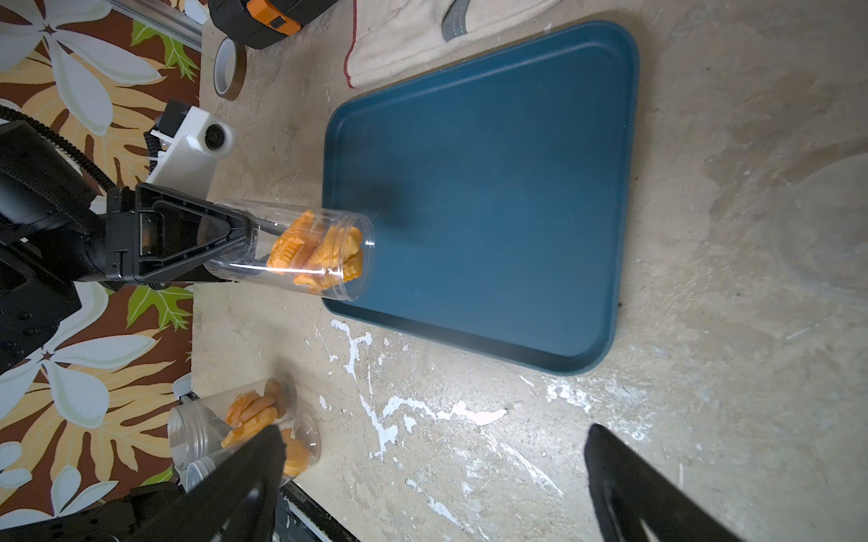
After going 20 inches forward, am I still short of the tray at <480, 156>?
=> nope
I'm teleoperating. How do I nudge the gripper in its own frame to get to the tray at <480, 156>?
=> right 1.5 inches, up 2.1 inches, forward 8.0 inches
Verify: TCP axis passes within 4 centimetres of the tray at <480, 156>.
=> nope
